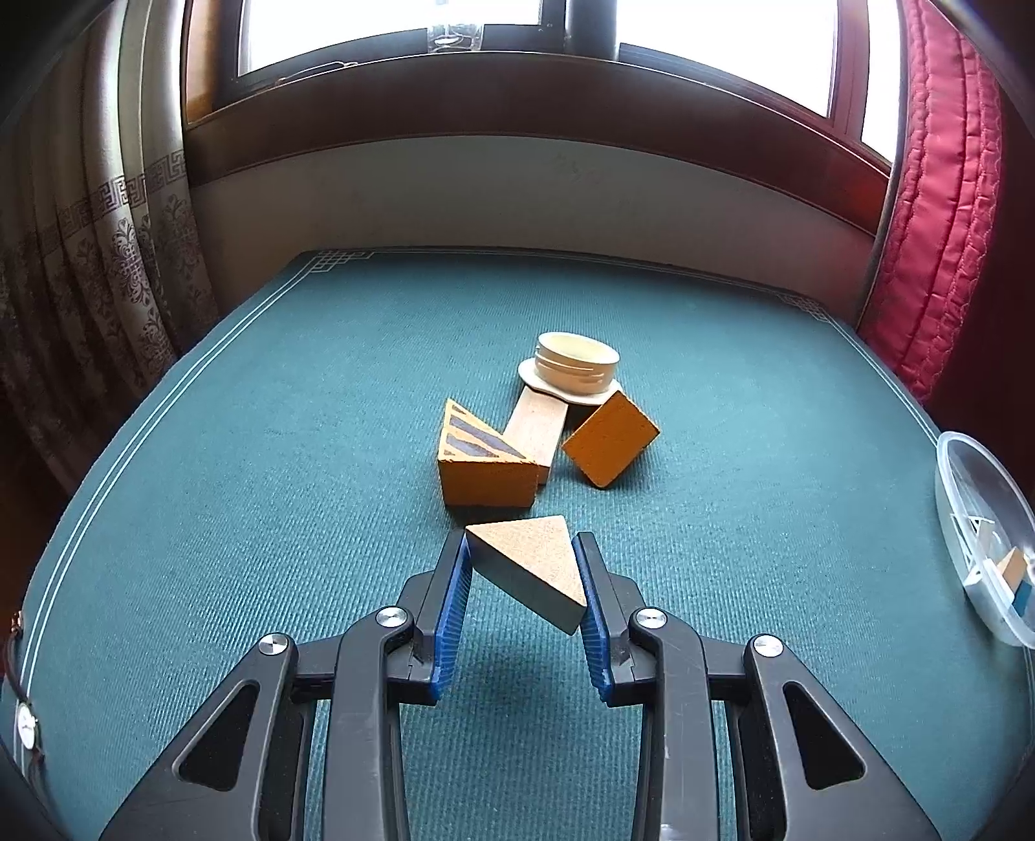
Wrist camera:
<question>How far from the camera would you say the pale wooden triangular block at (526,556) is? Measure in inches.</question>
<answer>About 3.9 inches</answer>
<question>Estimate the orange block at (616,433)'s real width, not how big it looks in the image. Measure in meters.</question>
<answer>About 0.041 meters</answer>
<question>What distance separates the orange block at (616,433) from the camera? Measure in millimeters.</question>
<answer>About 188 millimeters</answer>
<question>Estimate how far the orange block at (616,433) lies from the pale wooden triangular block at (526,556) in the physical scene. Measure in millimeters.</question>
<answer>About 104 millimeters</answer>
